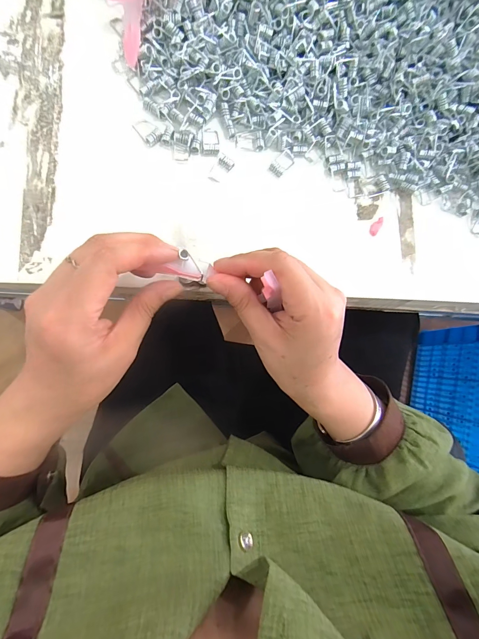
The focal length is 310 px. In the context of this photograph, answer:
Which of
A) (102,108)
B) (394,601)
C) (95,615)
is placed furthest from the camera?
(102,108)

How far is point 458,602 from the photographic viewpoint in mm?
169

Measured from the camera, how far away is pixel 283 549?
205 millimetres

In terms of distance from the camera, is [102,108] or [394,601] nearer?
[394,601]

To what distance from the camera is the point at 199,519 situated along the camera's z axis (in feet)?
0.661

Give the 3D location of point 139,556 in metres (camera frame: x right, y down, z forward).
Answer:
(-0.060, 0.142, 0.188)

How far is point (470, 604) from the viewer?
167 mm

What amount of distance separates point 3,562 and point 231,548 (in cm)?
12.3

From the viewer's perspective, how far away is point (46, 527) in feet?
0.591

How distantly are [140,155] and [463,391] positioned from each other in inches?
39.47

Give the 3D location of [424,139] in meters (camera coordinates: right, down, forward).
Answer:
(0.161, -0.157, 0.274)

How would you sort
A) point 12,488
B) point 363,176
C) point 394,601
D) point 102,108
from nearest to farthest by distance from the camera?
point 394,601 → point 12,488 → point 102,108 → point 363,176

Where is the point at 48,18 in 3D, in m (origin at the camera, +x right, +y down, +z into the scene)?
(-0.155, -0.243, 0.255)

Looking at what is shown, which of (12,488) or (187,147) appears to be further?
(187,147)

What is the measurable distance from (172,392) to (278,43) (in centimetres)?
38.8

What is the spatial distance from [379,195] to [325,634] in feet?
0.995

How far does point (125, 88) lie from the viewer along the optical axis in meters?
0.258

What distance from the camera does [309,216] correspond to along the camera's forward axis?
0.892 ft

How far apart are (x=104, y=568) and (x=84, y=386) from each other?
104mm

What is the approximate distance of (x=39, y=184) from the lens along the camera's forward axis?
238mm

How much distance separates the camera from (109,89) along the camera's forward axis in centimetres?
25.7

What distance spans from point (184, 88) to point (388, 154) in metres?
0.180

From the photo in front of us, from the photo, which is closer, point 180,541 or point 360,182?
point 180,541
